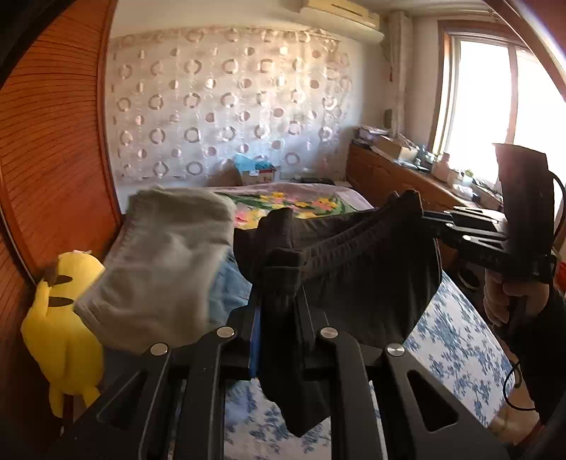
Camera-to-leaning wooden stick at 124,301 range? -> Leaning wooden stick not found
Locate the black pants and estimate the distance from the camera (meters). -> 364,280, 0.14 m
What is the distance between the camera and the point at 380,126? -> 1.95 m
